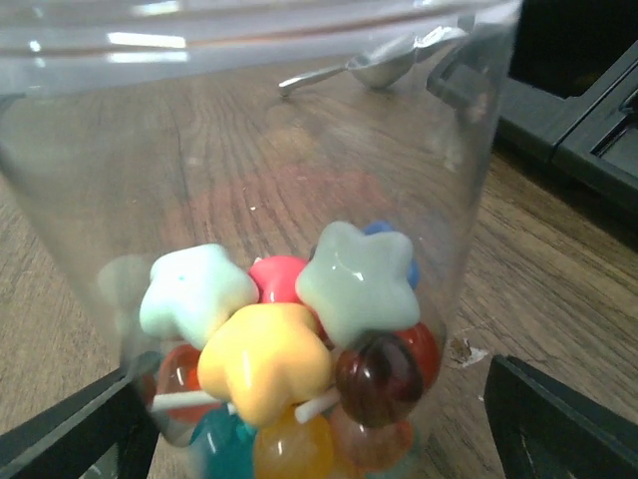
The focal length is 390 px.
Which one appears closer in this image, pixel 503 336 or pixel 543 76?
pixel 503 336

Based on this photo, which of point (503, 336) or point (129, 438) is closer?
point (129, 438)

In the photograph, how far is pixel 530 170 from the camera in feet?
0.72

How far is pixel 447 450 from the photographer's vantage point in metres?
0.10

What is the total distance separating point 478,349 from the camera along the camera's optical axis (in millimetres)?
127

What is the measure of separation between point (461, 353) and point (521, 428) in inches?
1.85

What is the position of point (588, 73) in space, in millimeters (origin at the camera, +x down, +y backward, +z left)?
(-105, -244, -172)

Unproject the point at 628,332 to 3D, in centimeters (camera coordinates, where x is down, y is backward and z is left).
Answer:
(3.1, -12.8, -10.4)

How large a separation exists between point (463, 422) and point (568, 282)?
0.08m

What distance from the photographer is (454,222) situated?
0.20 meters

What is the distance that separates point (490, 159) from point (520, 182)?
0.03 m

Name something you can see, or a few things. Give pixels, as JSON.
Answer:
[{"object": "silvery metal scoop", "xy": [374, 68]}, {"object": "clear plastic jar", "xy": [90, 200]}]

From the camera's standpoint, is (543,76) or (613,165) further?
(543,76)

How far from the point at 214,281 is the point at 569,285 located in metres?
0.14

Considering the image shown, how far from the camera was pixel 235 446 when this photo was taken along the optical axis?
59 mm

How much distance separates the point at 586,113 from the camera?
163 mm

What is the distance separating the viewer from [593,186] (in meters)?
0.15

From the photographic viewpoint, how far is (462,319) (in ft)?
0.45
